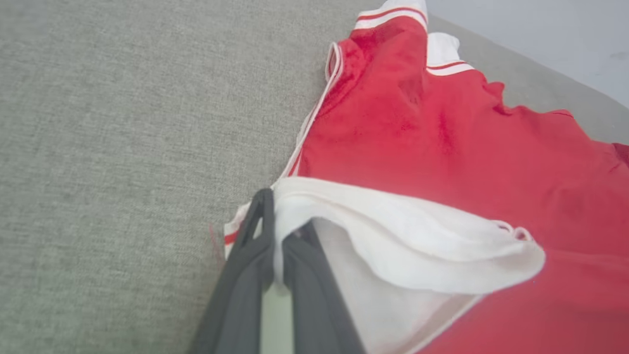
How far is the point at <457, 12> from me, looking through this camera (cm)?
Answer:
Seen from the camera, the point at <457, 12> lies at a depth of 58.6 centimeters.
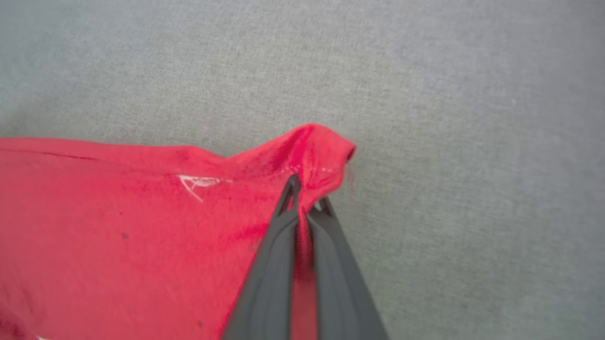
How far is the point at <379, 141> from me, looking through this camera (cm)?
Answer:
Seen from the camera, the point at <379, 141> lies at a depth of 16.4 centimeters.
